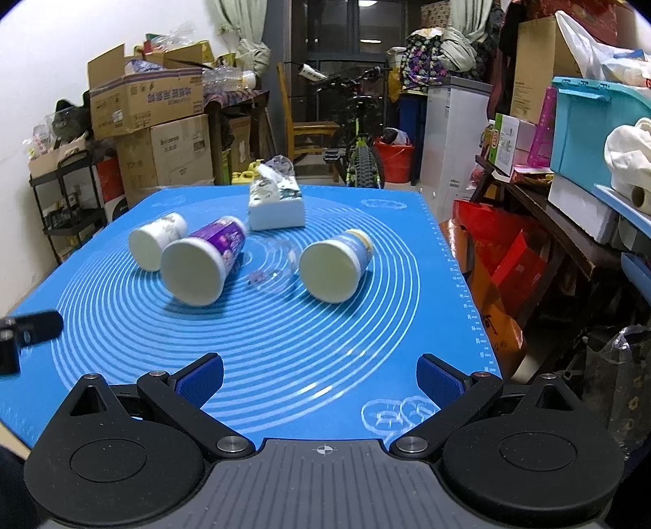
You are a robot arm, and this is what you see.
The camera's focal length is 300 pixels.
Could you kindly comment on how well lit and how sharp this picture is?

The picture is well lit and mostly sharp, with some glare on the blue mat.

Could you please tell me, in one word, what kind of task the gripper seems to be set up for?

Manipulation

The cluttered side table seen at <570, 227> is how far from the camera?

52.4 centimeters

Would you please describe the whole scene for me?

A black gripper faces a table covered by a blue mat printed with white concentric rings, where several paper cups, a clear plastic cup and a white tissue box are sitting. Behind it is a cluttered room with cardboard boxes on the left, a bicycle and a wooden chair near a window at the back, and shelves loaded with bags and containers on the right.

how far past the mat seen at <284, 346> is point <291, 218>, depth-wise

19.3 centimeters

